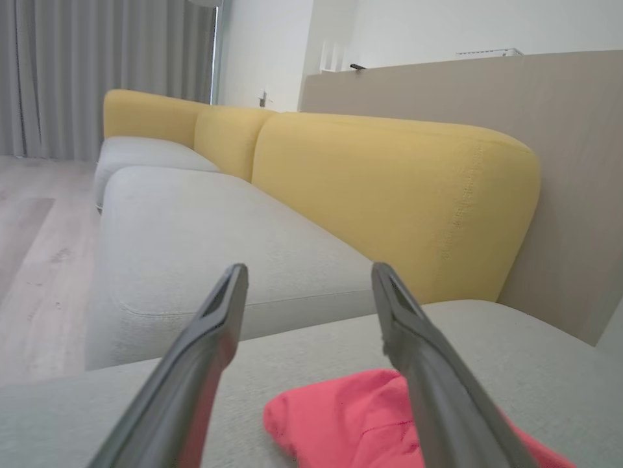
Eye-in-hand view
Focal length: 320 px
- Need depth of the point at (333, 363) from the camera. A rough figure will do.
- 13 inches
- what depth is the point at (521, 121) at
A rough figure will do.
- 32 inches
- what is distance between the point at (333, 363) and the point at (20, 81)
A rough figure will do.
- 136 inches
